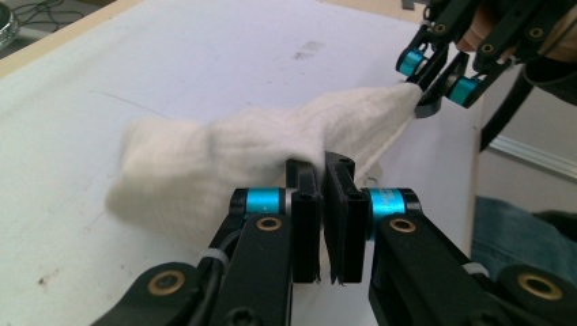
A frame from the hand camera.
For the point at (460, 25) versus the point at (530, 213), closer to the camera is the point at (460, 25).
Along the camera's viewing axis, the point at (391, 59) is 376 millimetres out.
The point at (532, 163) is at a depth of 1079 millimetres.
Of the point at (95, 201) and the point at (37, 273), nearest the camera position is the point at (37, 273).
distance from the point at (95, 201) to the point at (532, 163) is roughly 1349 millimetres
